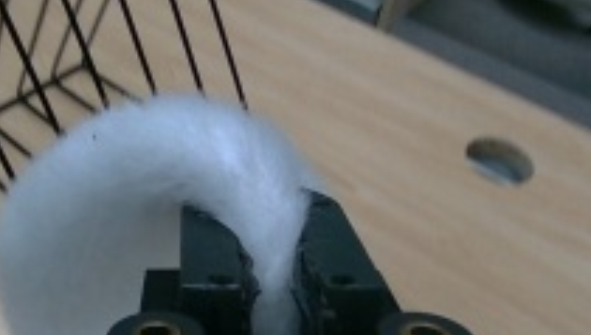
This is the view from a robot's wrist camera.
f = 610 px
**Question:** How far back from the lens is the point at 122,54? Use millimeters.
**Answer:** 494 millimeters

**Question:** Find the white fabric and give the pixel.
**Answer:** 249,209

**Question:** Which of these two is further from the camera: the point at 446,296, the point at 364,277?
**Answer:** the point at 446,296

